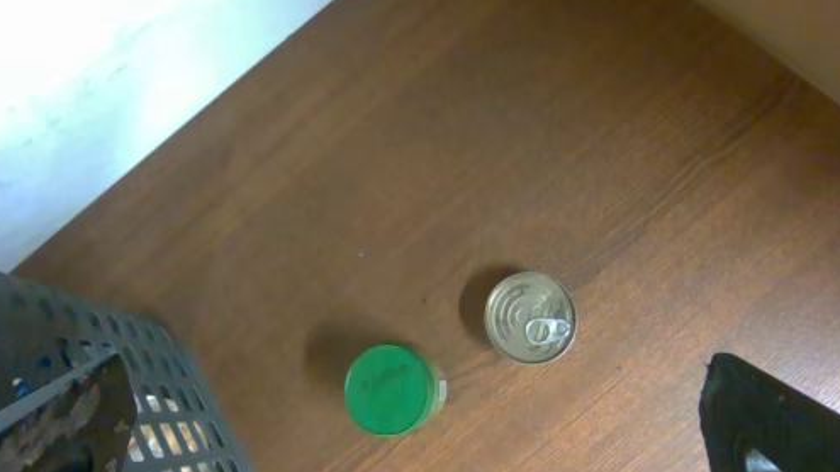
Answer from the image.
A point further along the ray from the green-lidded jar located at (394, 389) past the tin can located at (530, 321) lies on which side of the tin can located at (530, 321), right or left?
Answer:
Right.
To crop the green-lidded jar located at (394, 389) out of this picture while leaving the tin can located at (530, 321) in, which edge, right or left, should the crop come from?
Answer:
Left.
